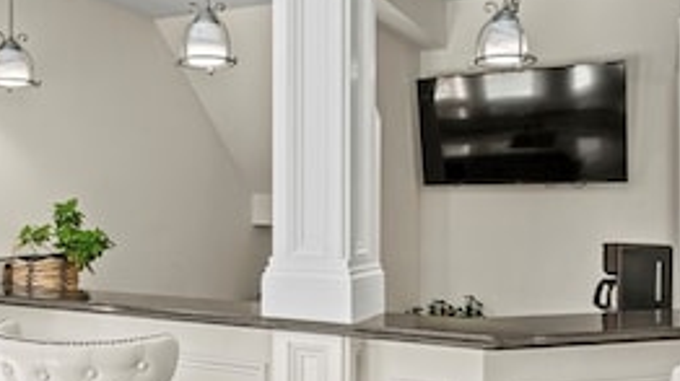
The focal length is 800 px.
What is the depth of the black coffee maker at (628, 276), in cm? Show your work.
Endpoints: (595, 285), (673, 284)
Physical size ≈ 24.4 cm
Size in the image = √((673 − 595)² + (285 − 284)²) = 78 px
Depth = focal length × physical size / size in the image = 800 × 24.4 / 78 = 250.3 cm
